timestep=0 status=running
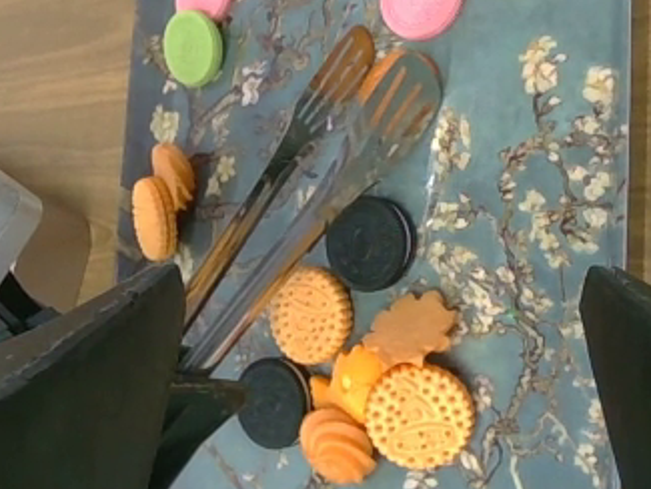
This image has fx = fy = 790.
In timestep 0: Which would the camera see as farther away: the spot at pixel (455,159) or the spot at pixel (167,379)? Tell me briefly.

Looks like the spot at pixel (455,159).

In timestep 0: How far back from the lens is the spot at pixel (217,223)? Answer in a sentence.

The camera is 17.9 inches from the spot at pixel (217,223).

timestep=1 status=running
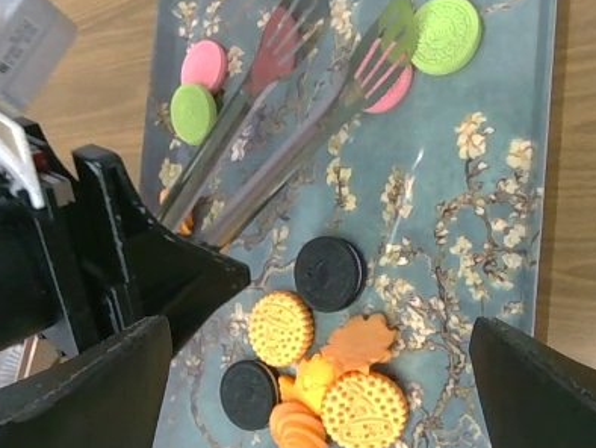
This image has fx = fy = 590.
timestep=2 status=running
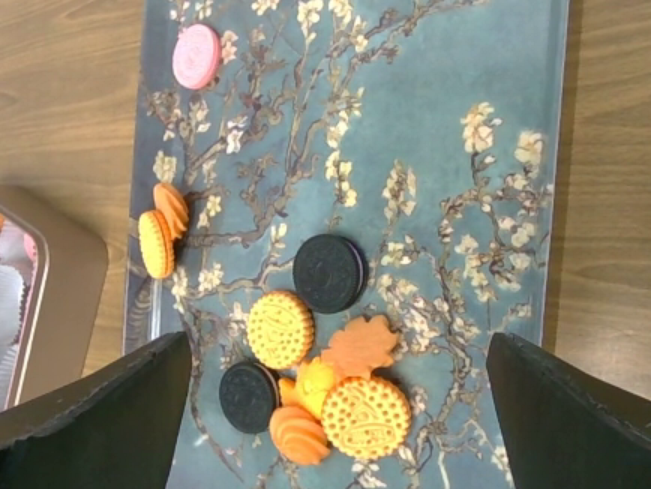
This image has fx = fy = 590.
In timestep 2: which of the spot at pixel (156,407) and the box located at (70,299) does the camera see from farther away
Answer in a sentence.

The box located at (70,299) is farther.

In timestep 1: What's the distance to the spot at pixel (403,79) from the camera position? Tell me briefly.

Looks like 13.6 inches.

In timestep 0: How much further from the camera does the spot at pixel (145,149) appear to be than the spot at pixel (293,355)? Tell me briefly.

Roughly 3.5 inches.

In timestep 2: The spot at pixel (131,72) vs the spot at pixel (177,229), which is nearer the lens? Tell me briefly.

The spot at pixel (177,229), it seems.

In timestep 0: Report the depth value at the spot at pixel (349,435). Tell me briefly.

About 14.5 inches.

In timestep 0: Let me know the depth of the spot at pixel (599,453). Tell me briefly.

12.6 inches, roughly.

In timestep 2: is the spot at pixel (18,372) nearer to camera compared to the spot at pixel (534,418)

no

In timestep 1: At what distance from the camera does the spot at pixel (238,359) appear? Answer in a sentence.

I'd say 16.1 inches.

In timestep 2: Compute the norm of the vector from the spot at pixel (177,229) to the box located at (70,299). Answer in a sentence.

That's roughly 5.3 inches.

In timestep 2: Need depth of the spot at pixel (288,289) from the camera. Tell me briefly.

14.4 inches or so.

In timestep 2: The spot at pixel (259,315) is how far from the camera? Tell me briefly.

Around 14.5 inches.

